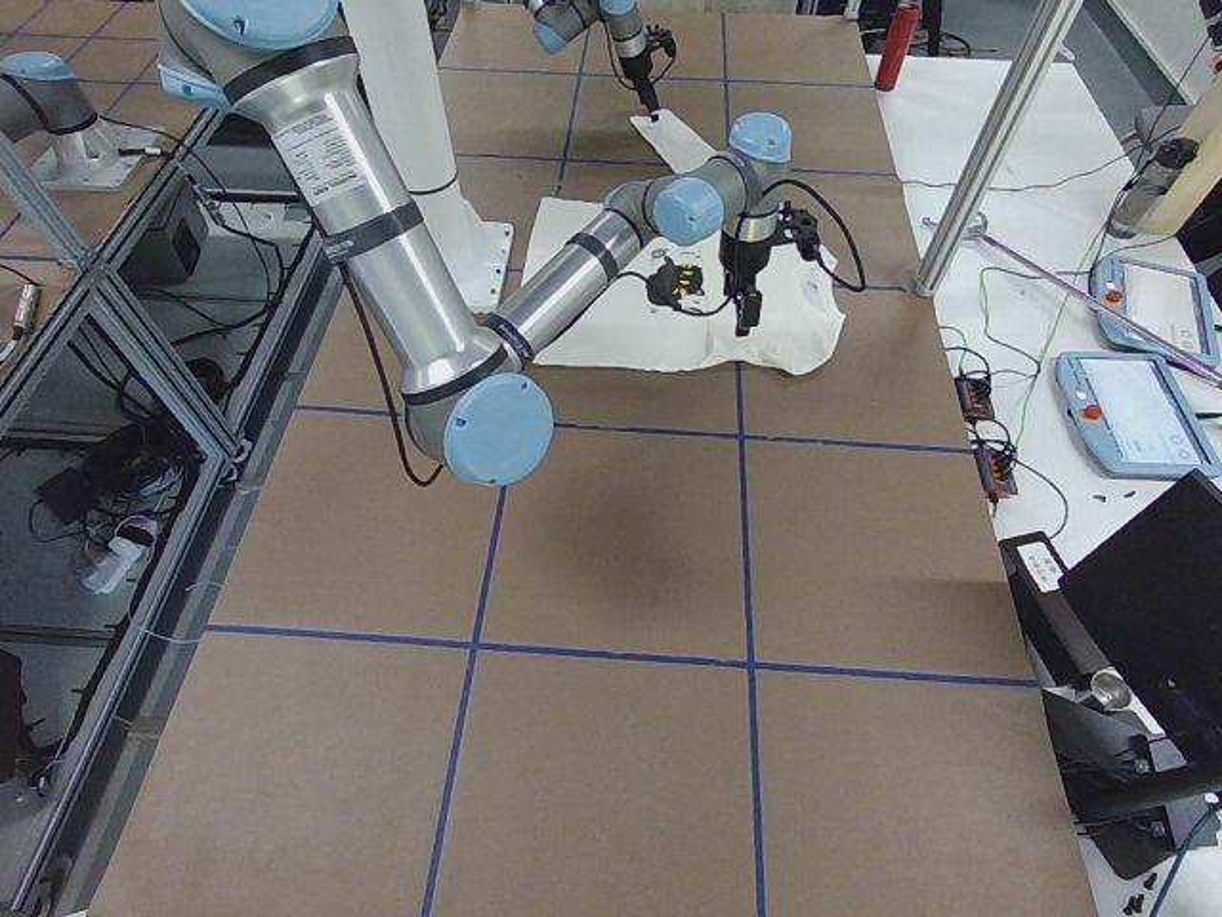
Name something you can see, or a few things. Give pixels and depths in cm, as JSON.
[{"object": "black monitor", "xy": [1142, 614], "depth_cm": 88.2}, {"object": "grey aluminium frame post", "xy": [988, 165], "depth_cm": 118.5}, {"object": "reacher grabber stick", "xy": [980, 230], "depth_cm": 170.0}, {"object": "red cylinder bottle", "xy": [904, 29], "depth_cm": 196.3}, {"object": "black box under rack", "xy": [167, 253], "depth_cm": 240.7}]
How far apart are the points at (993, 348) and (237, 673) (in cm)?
152.7
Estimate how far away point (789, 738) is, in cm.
94.9
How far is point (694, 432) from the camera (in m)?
1.238
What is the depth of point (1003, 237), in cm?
169.7
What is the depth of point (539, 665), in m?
1.002
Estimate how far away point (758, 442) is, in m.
1.225
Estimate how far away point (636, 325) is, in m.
1.381
